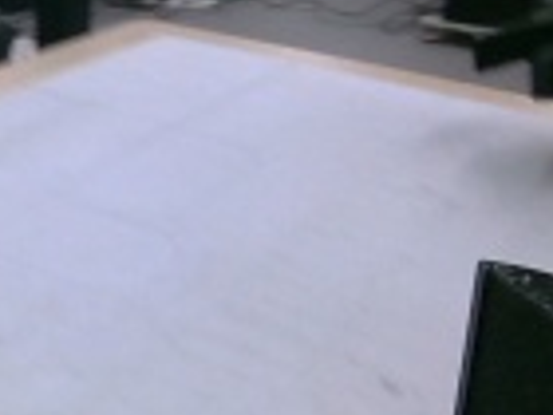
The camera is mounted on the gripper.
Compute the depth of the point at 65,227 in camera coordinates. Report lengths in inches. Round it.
17
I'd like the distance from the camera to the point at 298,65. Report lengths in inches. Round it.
29
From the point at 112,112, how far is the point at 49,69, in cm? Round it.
13
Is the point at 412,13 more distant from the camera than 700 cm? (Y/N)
N
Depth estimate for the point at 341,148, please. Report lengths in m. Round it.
0.58
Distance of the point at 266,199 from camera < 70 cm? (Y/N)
Y
